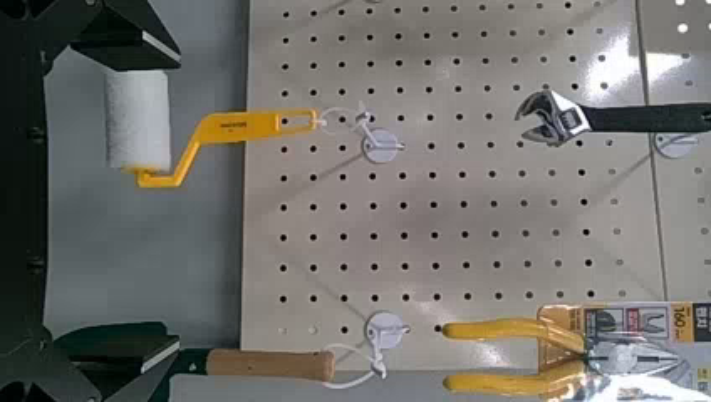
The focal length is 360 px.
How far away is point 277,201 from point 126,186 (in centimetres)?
18.1

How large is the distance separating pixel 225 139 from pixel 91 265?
9.62 inches

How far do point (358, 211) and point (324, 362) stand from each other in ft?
0.480

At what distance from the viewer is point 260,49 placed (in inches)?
14.74

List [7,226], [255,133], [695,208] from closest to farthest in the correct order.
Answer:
[7,226], [255,133], [695,208]

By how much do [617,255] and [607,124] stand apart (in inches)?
5.82

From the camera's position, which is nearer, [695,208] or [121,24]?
[121,24]

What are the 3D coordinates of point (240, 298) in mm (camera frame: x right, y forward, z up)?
(-121, 377, -100)

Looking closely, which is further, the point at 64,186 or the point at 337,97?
the point at 64,186

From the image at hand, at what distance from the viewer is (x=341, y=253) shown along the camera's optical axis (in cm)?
34.7

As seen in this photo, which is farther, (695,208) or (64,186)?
(64,186)

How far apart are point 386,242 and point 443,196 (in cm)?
7.0

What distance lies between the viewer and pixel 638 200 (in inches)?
13.52

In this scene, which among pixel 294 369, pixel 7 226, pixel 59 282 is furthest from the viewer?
pixel 59 282

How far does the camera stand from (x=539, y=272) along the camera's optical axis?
1.113 feet

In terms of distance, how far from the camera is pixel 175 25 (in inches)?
16.28

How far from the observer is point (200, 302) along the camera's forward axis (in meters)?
0.379

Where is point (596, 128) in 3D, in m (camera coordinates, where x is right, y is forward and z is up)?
(0.173, 0.261, 0.055)

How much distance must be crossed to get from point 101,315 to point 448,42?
0.462 m

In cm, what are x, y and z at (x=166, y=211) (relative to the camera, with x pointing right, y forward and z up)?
(-20.6, 39.1, -0.9)

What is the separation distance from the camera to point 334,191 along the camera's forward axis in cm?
35.4

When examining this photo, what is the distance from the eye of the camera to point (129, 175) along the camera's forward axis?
0.397 metres

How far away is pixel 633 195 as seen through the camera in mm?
344
